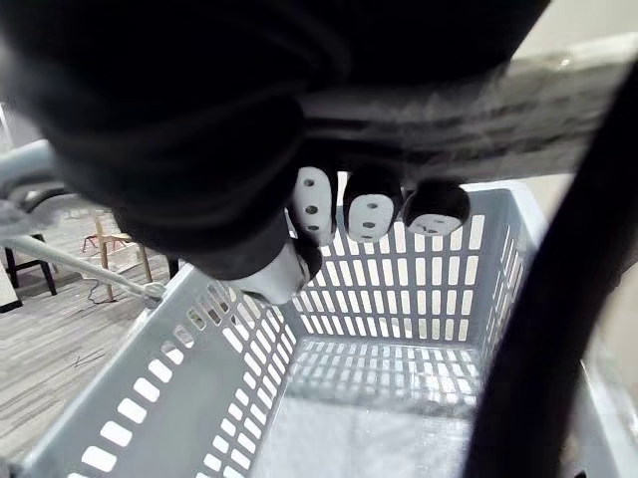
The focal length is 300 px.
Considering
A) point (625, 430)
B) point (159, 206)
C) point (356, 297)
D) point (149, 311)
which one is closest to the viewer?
point (159, 206)

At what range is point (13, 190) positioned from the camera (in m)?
0.096

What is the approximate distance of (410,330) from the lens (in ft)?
1.117

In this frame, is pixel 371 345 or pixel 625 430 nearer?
pixel 625 430

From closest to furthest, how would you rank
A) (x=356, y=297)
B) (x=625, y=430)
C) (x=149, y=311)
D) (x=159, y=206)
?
(x=159, y=206), (x=625, y=430), (x=149, y=311), (x=356, y=297)

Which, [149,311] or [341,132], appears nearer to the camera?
[341,132]

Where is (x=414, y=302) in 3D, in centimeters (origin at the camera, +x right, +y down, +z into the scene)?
(10.7, 5.4, 31.6)

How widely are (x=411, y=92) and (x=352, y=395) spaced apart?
0.312m

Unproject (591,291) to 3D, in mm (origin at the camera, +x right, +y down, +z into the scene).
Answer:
(98, 14, 106)

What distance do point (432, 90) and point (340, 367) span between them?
328 millimetres

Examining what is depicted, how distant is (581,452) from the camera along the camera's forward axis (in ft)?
0.353

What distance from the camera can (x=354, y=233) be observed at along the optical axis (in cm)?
10.1

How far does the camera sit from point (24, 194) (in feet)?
0.305

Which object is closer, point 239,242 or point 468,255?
point 239,242

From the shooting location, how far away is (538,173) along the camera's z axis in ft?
0.280

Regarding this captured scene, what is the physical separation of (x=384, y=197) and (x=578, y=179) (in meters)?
0.063

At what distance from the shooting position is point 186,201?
61 millimetres

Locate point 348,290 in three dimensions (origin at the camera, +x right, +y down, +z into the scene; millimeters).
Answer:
(40, 43, 328)

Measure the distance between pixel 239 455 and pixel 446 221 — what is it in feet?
0.929

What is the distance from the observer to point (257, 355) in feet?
1.023

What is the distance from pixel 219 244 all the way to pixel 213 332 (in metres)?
0.205

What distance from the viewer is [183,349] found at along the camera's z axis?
0.229 m

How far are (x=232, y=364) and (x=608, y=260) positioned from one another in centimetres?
27.2
